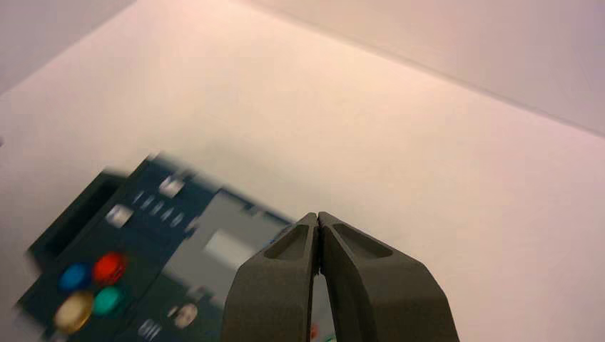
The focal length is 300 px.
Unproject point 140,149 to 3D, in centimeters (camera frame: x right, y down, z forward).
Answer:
(-26.5, -3.8, 49.9)

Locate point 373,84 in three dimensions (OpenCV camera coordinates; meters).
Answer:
(0.132, -0.159, 0.549)

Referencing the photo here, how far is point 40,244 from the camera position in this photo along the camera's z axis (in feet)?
1.100

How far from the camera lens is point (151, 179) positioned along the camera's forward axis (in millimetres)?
370

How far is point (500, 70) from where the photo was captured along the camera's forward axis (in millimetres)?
496

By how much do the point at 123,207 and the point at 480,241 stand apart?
1.484 ft

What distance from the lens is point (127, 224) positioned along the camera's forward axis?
34.2 cm

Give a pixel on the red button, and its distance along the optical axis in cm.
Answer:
(109,268), 31.1 cm

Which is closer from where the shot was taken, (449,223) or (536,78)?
(449,223)

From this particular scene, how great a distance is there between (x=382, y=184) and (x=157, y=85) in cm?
45.0

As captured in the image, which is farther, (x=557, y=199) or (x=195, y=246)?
(x=557, y=199)

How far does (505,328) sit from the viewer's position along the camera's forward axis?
1.148ft

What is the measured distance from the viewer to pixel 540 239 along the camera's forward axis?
1.307ft

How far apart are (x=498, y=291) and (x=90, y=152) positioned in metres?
0.634

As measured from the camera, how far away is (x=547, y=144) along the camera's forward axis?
469 mm

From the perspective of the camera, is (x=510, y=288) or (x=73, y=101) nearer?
(x=510, y=288)

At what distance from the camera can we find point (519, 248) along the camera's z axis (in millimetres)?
394

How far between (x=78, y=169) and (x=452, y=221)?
1.887ft
